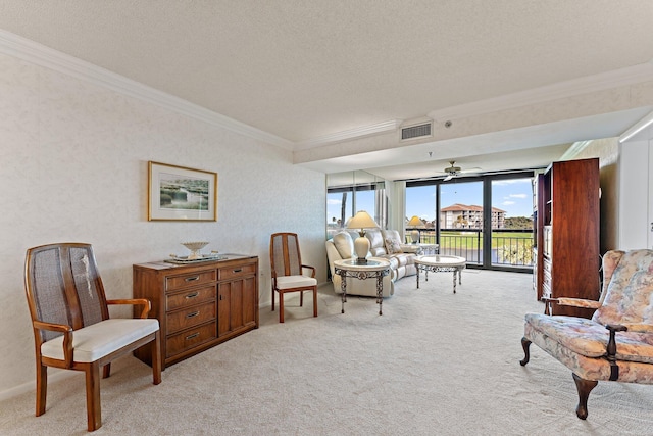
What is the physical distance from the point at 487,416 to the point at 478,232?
6.39 metres

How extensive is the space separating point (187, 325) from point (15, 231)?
1437mm

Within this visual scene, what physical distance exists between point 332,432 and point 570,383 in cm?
192

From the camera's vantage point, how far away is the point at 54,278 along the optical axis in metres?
2.04

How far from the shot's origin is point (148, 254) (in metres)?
2.87

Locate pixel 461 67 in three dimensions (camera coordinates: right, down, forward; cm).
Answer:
(114, -127, 243)

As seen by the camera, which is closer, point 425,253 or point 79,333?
point 79,333

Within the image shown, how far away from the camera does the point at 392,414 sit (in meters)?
1.85

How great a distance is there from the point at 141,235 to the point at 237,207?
4.02 feet

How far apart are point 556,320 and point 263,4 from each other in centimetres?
315

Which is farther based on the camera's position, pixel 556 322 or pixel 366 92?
pixel 366 92

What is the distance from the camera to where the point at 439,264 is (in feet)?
15.6

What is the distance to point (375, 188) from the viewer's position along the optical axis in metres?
7.27

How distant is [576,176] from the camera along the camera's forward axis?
3631mm

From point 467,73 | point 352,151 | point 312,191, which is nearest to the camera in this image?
point 467,73

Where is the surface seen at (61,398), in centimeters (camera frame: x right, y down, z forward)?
(-189, 129, 205)

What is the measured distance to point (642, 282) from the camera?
2.26 metres

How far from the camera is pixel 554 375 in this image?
91.4 inches

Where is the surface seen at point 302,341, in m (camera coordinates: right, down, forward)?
(-0.25, 1.27, 2.96)

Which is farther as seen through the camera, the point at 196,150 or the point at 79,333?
the point at 196,150

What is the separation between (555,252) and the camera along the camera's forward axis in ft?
12.1

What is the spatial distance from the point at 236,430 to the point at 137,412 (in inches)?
28.5

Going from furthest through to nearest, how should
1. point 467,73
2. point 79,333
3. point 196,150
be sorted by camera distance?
point 196,150 → point 467,73 → point 79,333
